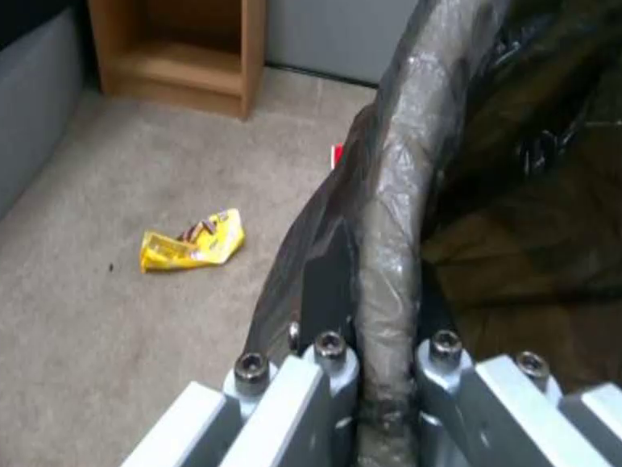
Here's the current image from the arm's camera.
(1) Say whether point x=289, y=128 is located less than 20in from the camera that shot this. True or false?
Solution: False.
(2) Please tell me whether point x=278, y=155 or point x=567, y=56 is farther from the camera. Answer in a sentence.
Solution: The farther one is point x=278, y=155.
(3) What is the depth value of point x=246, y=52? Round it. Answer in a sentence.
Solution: It's 39in away.
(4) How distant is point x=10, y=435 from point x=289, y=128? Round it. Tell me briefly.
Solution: 30in or so.
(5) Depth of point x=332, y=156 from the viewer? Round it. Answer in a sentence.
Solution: It's about 39in away.
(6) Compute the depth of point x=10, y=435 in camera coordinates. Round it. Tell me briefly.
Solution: About 20in.
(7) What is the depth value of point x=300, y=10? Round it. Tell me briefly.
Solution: Roughly 48in.
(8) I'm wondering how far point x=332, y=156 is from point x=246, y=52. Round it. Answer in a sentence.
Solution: That's roughly 11in.
